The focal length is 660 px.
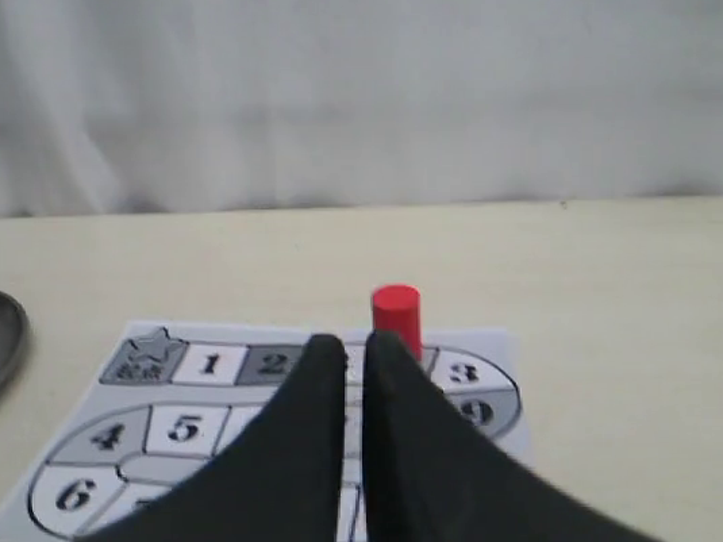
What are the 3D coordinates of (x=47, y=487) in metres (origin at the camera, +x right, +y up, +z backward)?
(-0.182, -0.125, -0.393)

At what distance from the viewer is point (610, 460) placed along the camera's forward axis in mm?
391

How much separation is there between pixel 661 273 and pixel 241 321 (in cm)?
34.4

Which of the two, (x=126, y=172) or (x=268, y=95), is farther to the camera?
(x=126, y=172)

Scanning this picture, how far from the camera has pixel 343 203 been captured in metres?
0.719

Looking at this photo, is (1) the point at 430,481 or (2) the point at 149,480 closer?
(1) the point at 430,481

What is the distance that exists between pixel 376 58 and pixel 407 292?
279 millimetres

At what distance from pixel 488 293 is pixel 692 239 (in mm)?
204

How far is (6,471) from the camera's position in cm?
40.7

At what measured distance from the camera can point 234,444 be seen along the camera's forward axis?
0.080m

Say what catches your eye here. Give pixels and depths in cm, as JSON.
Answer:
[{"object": "board", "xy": [187, 430], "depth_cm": 42.8}]

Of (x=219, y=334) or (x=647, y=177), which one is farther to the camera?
(x=647, y=177)

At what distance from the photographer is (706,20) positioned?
59.5 cm

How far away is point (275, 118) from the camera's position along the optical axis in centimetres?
67.5

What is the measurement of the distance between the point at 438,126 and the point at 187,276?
0.941 feet

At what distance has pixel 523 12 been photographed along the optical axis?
603 millimetres

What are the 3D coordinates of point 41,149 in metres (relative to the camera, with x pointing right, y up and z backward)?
(-0.351, 0.133, -0.714)

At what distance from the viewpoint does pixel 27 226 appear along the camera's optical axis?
0.730 m
